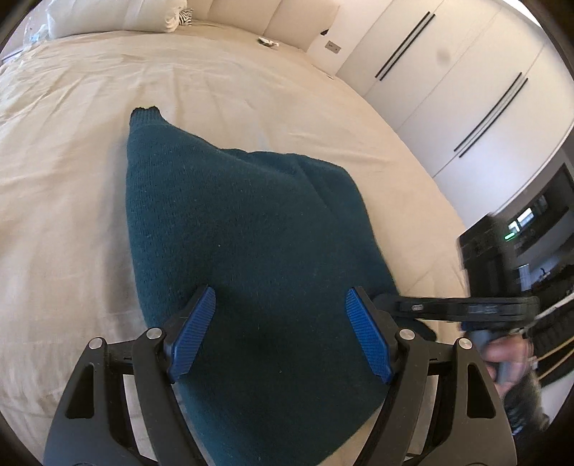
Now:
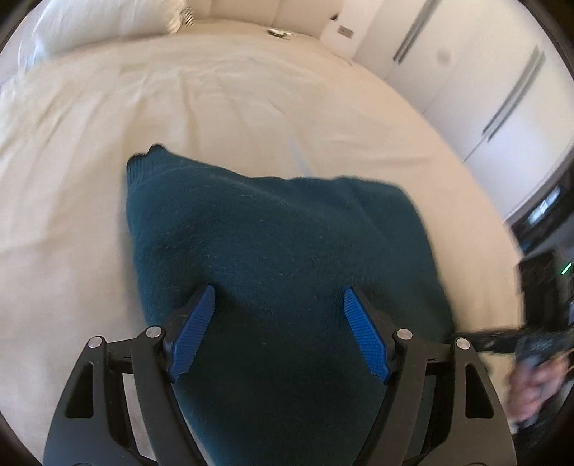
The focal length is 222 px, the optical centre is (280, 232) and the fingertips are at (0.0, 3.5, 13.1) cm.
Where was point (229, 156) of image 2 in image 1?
[209, 135]
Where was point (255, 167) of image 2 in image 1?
[225, 144]
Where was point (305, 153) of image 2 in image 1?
[268, 142]
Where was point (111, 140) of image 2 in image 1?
[114, 112]
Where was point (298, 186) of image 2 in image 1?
[256, 157]
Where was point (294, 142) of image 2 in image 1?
[261, 132]
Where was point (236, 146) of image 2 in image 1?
[215, 129]
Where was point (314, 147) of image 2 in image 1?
[277, 139]
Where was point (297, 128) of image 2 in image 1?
[266, 123]
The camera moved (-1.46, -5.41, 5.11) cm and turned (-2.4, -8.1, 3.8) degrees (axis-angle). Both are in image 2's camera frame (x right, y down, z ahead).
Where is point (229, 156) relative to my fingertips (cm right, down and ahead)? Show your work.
Match in image 1: (209, 135)
Lens distortion: too large to triangulate
Depth ~ 21.9 cm
Right of the camera ~ -5.4 cm
Down from the camera ~ -8.0 cm
From the fingertips = (right, down, depth) - fingertips = (-5.4, -8.0, 21.9) - (0.0, 3.5, 13.1) = (-5.4, -11.5, 8.8) cm
Would closing now pinch that exact spot? no
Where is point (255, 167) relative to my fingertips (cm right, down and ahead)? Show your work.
Match in image 1: (225, 144)
Lens distortion: too large to triangulate
Depth ~ 22.2 cm
Right of the camera ~ -2.6 cm
Down from the camera ~ -6.8 cm
From the fingertips = (right, down, depth) - fingertips = (-2.6, -6.8, 22.2) - (0.0, 3.5, 13.1) = (-2.6, -10.3, 9.1) cm
Would closing now pinch that exact spot? no
